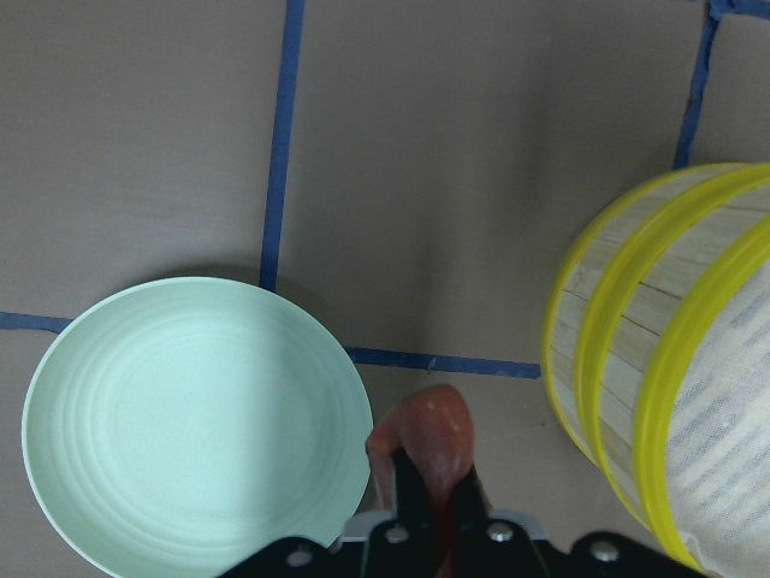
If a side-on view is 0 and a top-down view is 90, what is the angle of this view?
79 degrees

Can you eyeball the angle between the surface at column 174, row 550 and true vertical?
61 degrees

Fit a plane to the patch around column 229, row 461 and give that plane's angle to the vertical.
89 degrees

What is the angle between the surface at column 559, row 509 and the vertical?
90 degrees

